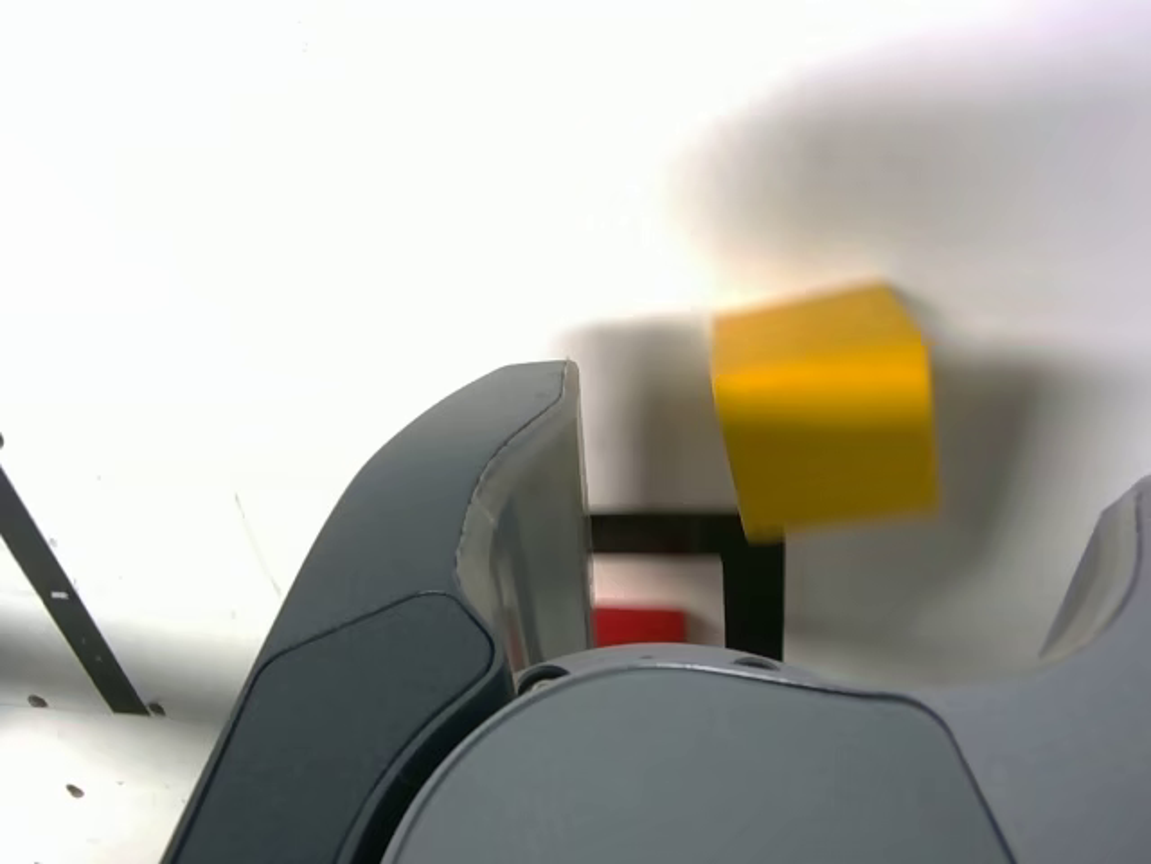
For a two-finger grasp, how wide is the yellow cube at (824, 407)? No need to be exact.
approximately 4 centimetres
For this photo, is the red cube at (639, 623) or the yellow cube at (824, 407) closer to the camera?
the yellow cube
